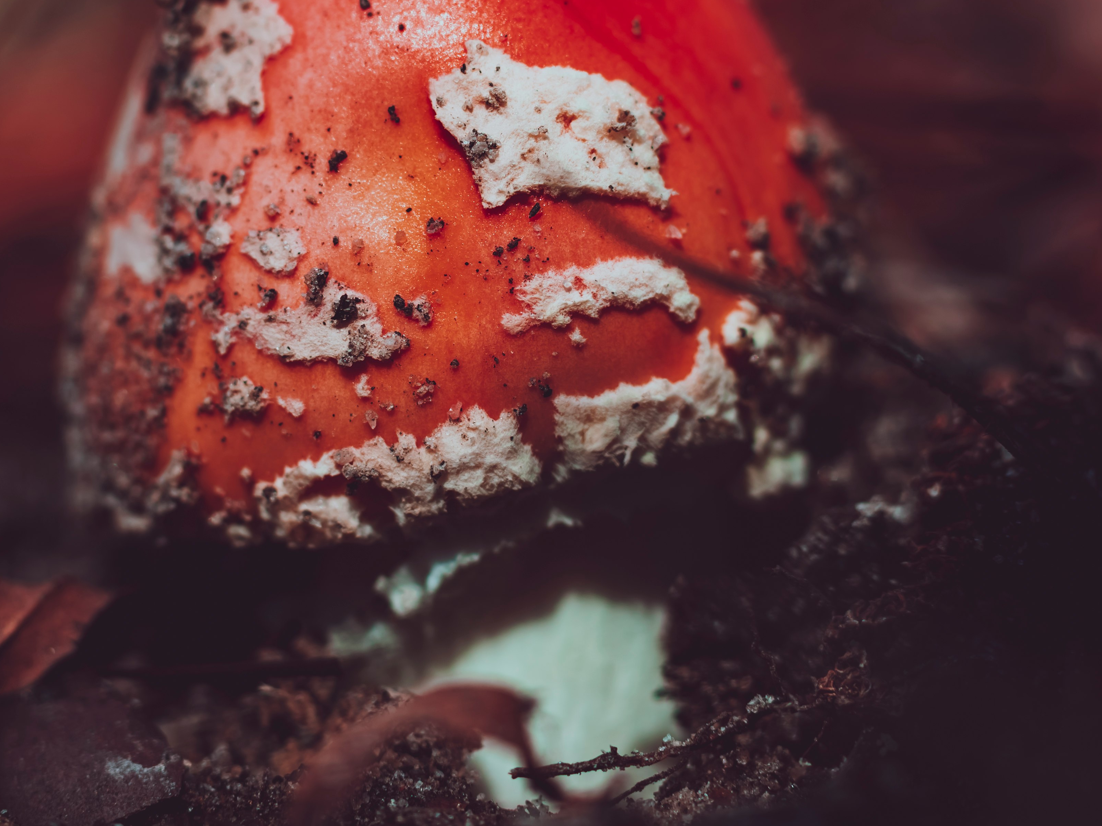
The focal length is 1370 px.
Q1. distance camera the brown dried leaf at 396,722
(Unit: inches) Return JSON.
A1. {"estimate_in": 4}

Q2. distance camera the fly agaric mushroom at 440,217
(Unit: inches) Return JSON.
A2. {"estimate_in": 4}

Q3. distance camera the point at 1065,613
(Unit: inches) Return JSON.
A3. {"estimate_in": 4}

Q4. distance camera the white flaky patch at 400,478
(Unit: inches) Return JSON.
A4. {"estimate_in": 4}

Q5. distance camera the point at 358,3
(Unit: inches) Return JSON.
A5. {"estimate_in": 4}

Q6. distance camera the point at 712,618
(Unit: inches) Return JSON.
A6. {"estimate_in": 5}

